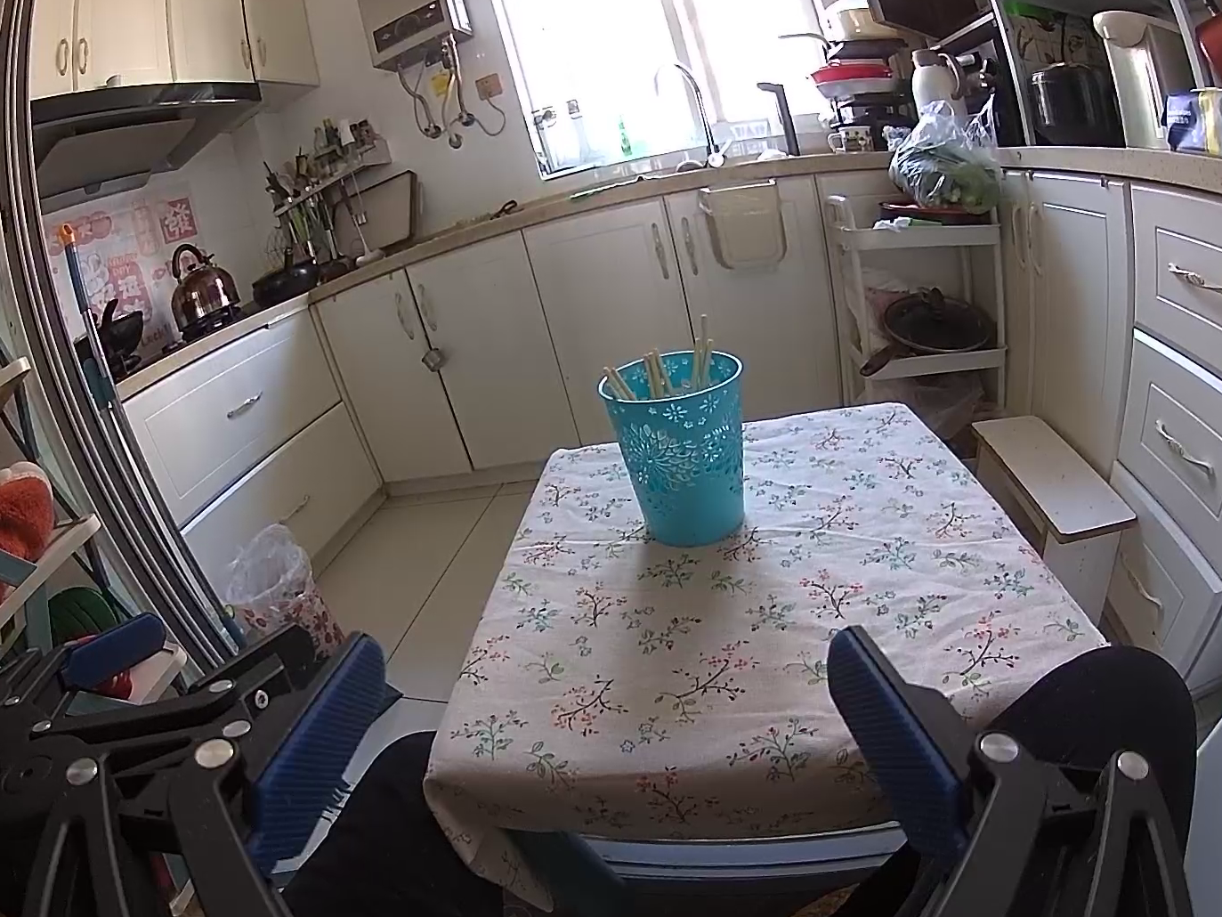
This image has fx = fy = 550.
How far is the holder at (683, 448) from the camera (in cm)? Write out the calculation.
Actual size: about 10.8 cm
Opposite edges: (623, 457), (741, 445)
Apparent size = sqrt((741 - 623)^2 + (457 - 445)^2) = 119 px
Distance = focal length * actual size / apparent size = 550 * 10.8 / 119 = 49.9 cm
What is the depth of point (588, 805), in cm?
32.3
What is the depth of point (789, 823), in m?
0.30
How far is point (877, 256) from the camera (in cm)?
106.8
